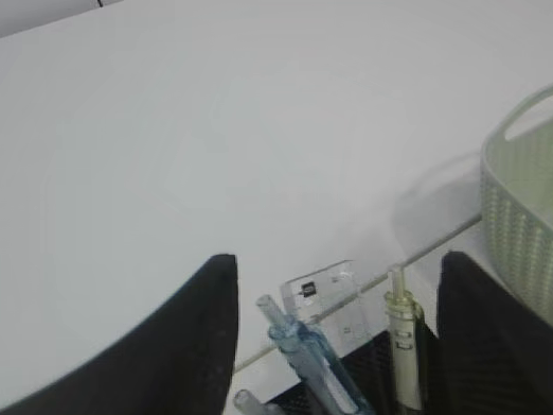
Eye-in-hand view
I need to point straight at the ruler at (324,295). How much left/right, how much up/down?
Options: left by 0.4 centimetres; down by 4.3 centimetres | left by 0.4 centimetres; up by 4.3 centimetres
=> left by 0.4 centimetres; down by 4.3 centimetres
fingertips to the ruler at (324,295), forward component along the approach axis only?
Options: 5.7 centimetres | 22.8 centimetres | 11.4 centimetres
=> 5.7 centimetres
